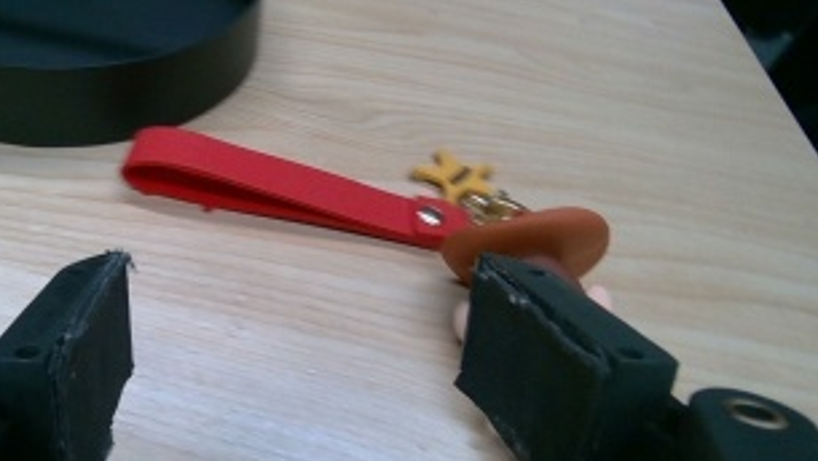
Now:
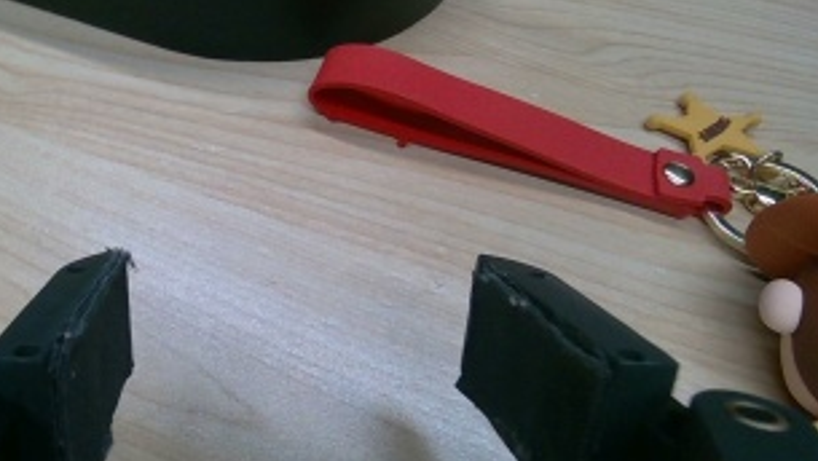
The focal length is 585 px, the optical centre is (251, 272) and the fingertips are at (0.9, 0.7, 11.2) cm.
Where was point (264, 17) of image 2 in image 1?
[76, 108]
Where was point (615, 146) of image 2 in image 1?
[382, 196]
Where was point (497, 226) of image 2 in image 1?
[289, 273]
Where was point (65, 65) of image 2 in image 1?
out of view
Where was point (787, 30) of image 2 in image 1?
[513, 96]
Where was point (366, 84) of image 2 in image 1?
[171, 161]
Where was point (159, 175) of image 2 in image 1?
out of view
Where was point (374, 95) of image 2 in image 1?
[179, 169]
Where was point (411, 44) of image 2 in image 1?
[213, 122]
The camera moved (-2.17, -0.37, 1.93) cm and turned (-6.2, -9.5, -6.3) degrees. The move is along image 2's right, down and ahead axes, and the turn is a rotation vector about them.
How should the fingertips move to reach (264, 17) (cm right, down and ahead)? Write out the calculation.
In image 1: (76, 108)
Lens distortion: small
Without the rotation = (76, 108) rotated by (6.2, 9.5, 6.3) degrees = (195, 31)
Shift in x = 195 − 264 = -69 px
Pixels from centre = 195 − 251 = -56 px
Depth = (focal length × move right − pixels from centre × move ahead) ÷ shift = (585 × (-2.17) − (-56) × 1.93) ÷ (-69) = (-1269.45 − (-108.08)) ÷ (-69) = -1161.37 ÷ (-69) = 16.8 cm
Right of the camera = (x − centre x) × depth ÷ focal length = (264 − 251) × 16.8 ÷ 585 = 0.4 cm
Down from the camera = (y − centre y) × depth ÷ focal length = (17 − 272) × 16.8 ÷ 585 = -7.3 cm
Offset = (right, down, depth) − fingertips = (0.4, -7.3, 16.8) − (0.9, 0.7, 11.2) = (-0.5, -8.0, 5.6) cm
Between the fingers? no
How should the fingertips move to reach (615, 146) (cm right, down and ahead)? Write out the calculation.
In image 1: (382, 196)
Lens distortion: small
Without the rotation = (382, 196) rotated by (6.2, 9.5, 6.3) degrees = (504, 146)
Shift in x = 504 − 615 = -111 px
Pixels from centre = 504 − 251 = 253 px
Depth = (focal length × move right − pixels from centre × move ahead) ÷ shift = (585 × (-2.17) − 253 × 1.93) ÷ (-111) = (-1269.45 − 488.29) ÷ (-111) = -1757.74 ÷ (-111) = 15.8 cm
Right of the camera = (x − centre x) × depth ÷ focal length = (615 − 251) × 15.8 ÷ 585 = 9.8 cm
Down from the camera = (y − centre y) × depth ÷ focal length = (146 − 272) × 15.8 ÷ 585 = -3.4 cm
Offset = (right, down, depth) − fingertips = (9.8, -3.4, 15.8) − (0.9, 0.7, 11.2) = (8.9, -4.1, 4.6) cm
Between the fingers? no
